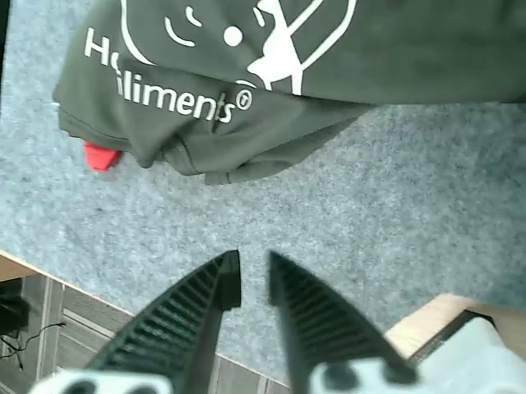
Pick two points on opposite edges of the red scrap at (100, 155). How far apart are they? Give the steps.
True size ~ 1.9 cm
Edges: (97, 170), (103, 147)
Size in pixels = sqrt((103 - 97)**2 + (170 - 147)**2) = 24 px
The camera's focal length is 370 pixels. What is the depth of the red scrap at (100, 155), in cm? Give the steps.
Depth = focal length * true size / size in pixels = 370 * 1.9 / 24 = 29.3 cm
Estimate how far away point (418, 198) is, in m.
0.21
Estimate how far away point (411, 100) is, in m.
0.19
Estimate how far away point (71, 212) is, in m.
0.33
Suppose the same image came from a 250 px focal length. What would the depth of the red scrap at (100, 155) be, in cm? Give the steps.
Depth = focal length * true size / size in pixels = 250 * 1.9 / 24 = 19.8 cm
